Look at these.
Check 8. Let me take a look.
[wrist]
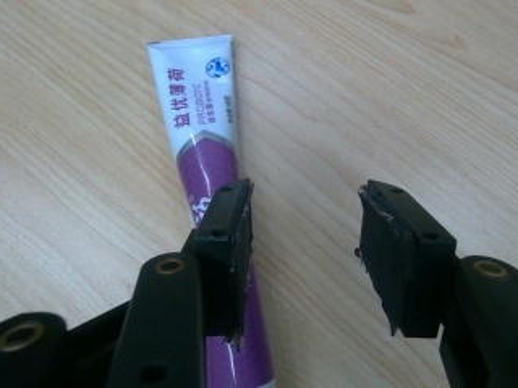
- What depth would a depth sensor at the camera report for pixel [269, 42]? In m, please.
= 0.203
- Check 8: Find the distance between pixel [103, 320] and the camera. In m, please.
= 0.067
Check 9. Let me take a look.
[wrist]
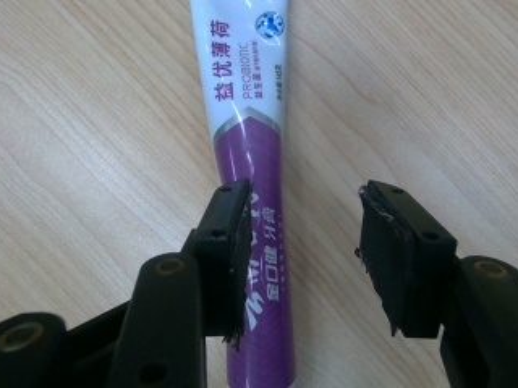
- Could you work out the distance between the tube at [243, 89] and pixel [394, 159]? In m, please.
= 0.078
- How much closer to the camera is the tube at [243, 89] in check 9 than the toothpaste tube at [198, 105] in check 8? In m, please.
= 0.029
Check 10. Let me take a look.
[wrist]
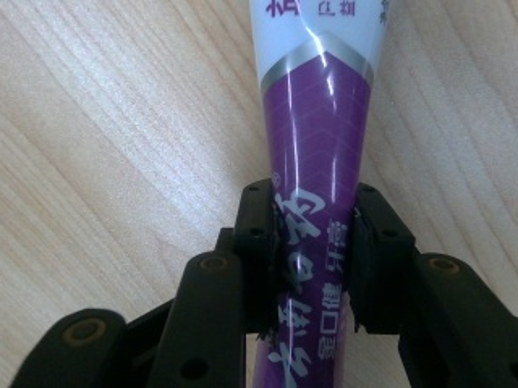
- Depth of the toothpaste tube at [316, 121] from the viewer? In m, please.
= 0.067
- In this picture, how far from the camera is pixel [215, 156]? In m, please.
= 0.110
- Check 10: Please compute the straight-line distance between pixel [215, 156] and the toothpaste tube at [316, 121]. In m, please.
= 0.050
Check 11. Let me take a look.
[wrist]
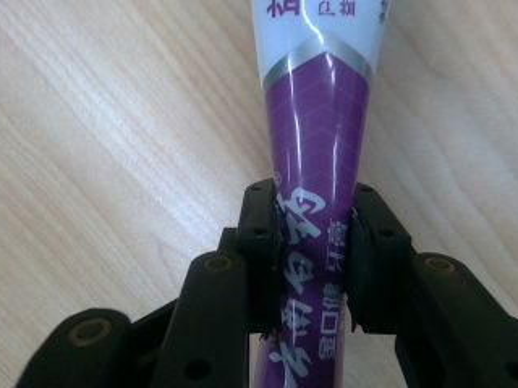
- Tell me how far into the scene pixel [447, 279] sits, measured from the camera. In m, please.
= 0.064
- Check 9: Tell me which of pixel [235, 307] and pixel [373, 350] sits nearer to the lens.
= pixel [235, 307]
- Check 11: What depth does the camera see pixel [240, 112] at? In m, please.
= 0.137
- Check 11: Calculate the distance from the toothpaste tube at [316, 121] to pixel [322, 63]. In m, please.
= 0.011
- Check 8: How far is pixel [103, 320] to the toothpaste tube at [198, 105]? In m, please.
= 0.126
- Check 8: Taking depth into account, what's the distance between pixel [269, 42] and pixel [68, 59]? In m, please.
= 0.115
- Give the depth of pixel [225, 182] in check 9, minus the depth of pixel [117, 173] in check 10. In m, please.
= 0.031
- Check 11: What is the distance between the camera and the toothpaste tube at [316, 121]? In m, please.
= 0.069
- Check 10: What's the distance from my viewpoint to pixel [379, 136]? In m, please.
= 0.107
